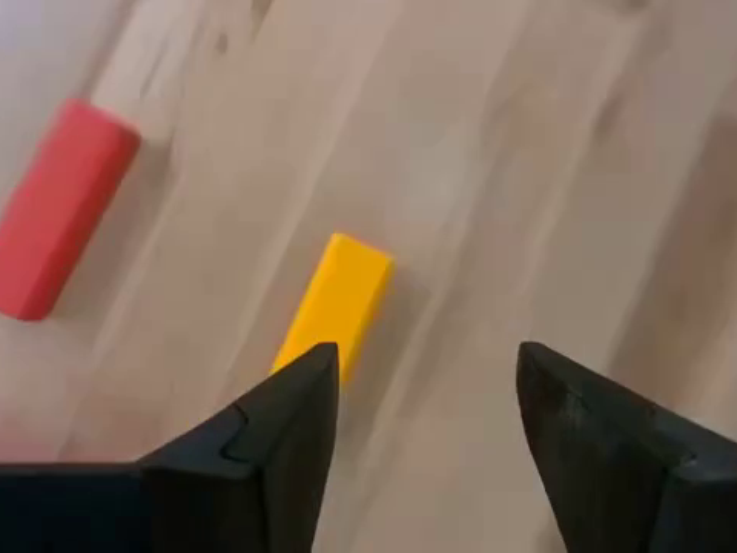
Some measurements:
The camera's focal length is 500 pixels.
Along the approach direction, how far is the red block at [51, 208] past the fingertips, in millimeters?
Around 65 mm

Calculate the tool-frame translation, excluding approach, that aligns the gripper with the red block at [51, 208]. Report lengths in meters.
Left 0.123 m, up 0.022 m

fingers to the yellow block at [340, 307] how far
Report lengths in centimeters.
Around 6.4 cm

